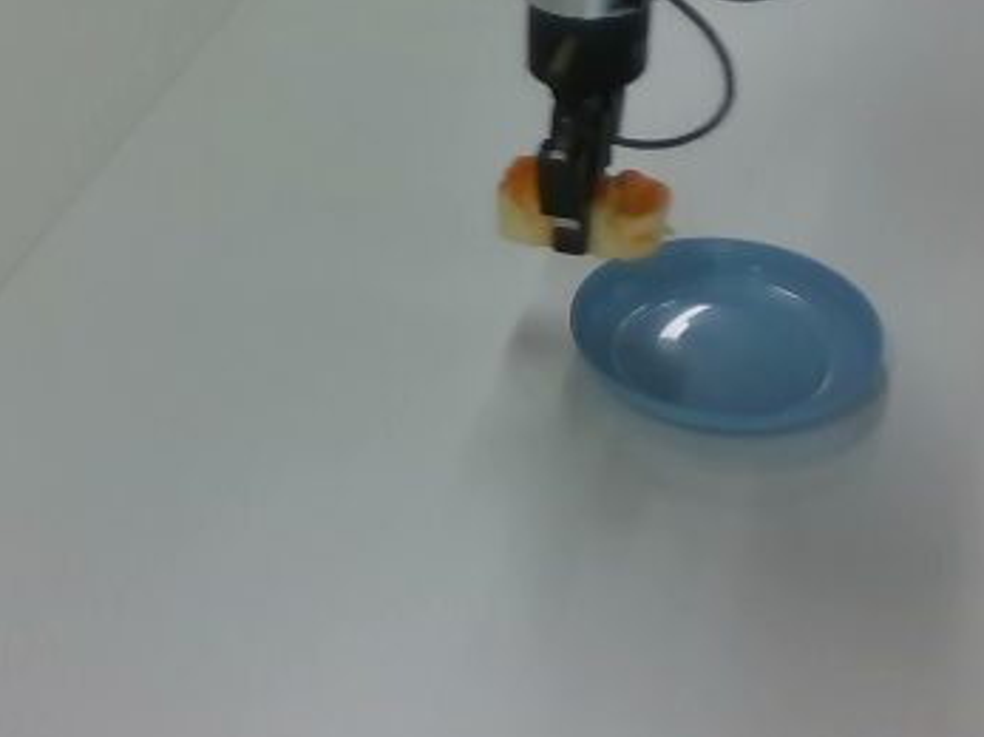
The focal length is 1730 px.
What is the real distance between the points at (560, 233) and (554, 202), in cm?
3.7
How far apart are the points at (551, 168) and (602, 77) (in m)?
0.061
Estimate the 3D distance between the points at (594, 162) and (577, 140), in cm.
2.7
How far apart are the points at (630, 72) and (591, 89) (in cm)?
2.6
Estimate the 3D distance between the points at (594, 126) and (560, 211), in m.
0.056
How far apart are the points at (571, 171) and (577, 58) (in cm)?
6.7
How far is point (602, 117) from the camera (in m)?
1.063
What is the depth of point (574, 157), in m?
1.033
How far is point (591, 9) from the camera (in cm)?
99.6
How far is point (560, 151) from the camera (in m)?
1.038
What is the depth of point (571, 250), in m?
1.113
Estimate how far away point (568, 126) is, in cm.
104.9
